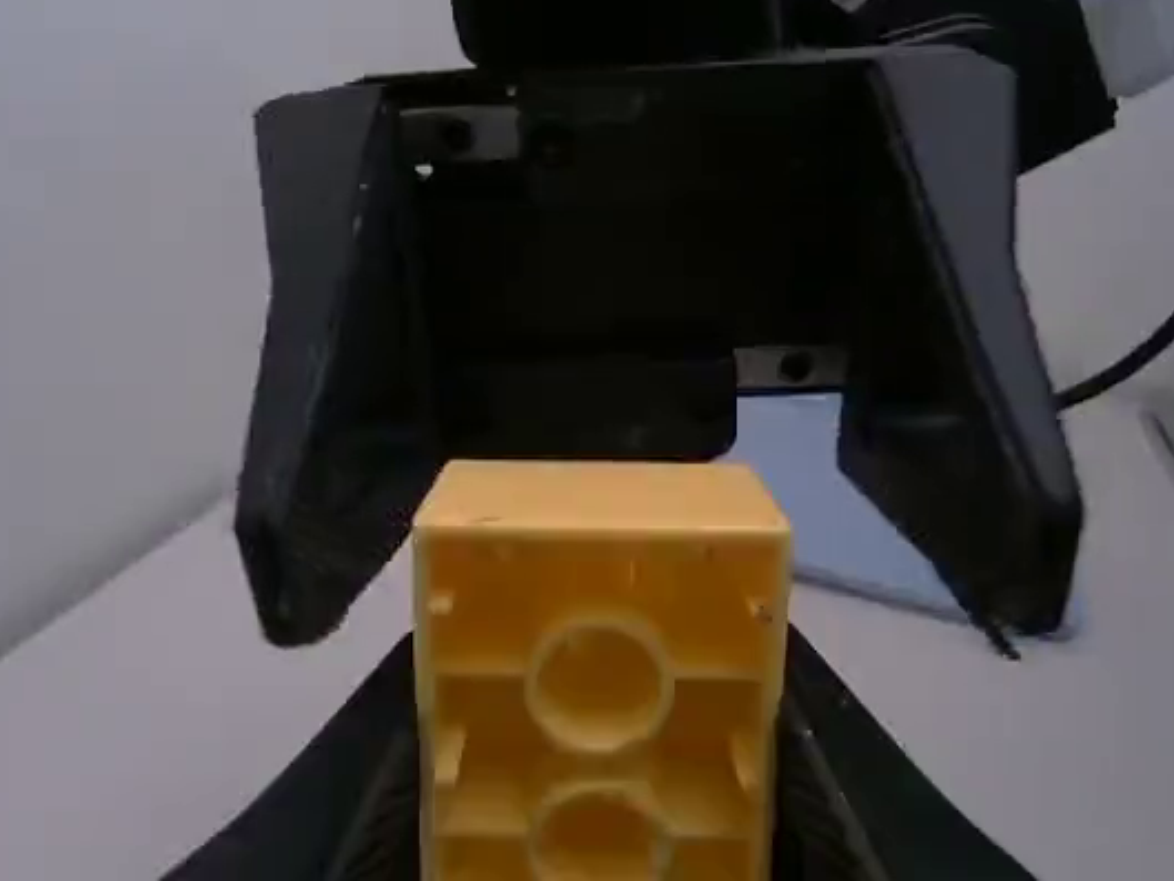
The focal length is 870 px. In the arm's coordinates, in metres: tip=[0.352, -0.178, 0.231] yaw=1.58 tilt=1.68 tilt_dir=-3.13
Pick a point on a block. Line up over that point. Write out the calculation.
Block: at (602, 671)
Where the gripper would land: (600, 671)
Offset right in the image: about 0.000 m
Offset up in the image: about -0.016 m
Image right, in the arm's axes = (cos(yaw), sin(yaw)) = (cos(1.58), sin(1.58)) = (-0.009, 1.000)
Image up, in the arm's axes = (-sin(yaw), cos(yaw)) = (-1.000, -0.009)
Move = offset right * image right + offset up * image up = 0.000 * (-0.009, 1.000) + (-0.016) * (-1.000, -0.009) = (0.016, 0.000) m
Target = tip + move = (0.352, -0.178) + (0.016, 0.000) = (0.368, -0.178) m
Distance to move = sqrt(0.016^2 + 0.000^2) = 0.016 m
Lined up to begin with (within 0.02 m)? 0.016 < 0.02, so yes
